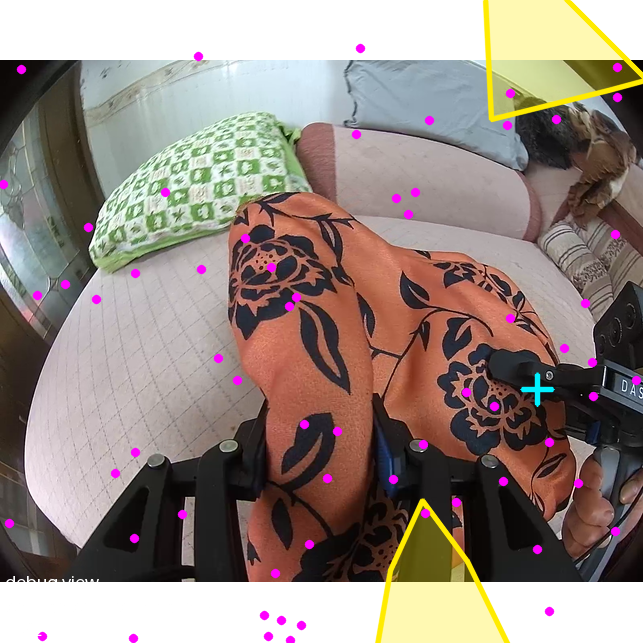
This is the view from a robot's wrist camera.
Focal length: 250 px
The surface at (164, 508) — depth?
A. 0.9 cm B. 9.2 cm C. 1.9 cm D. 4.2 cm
D
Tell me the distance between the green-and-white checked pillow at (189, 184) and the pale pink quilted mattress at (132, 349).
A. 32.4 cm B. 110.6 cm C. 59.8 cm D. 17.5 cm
A
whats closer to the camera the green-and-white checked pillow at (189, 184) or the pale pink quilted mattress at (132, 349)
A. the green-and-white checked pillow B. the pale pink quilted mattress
B
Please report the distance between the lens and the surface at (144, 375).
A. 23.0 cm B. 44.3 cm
A
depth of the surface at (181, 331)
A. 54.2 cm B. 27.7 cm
B
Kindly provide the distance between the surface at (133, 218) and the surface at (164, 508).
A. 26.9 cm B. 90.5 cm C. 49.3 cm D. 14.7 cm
C
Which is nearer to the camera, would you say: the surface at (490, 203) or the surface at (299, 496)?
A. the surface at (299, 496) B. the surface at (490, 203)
A
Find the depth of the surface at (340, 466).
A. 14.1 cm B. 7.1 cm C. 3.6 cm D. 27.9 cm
B
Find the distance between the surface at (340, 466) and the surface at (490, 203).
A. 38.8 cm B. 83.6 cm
B
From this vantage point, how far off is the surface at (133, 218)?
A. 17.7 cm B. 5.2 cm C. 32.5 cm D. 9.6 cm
C
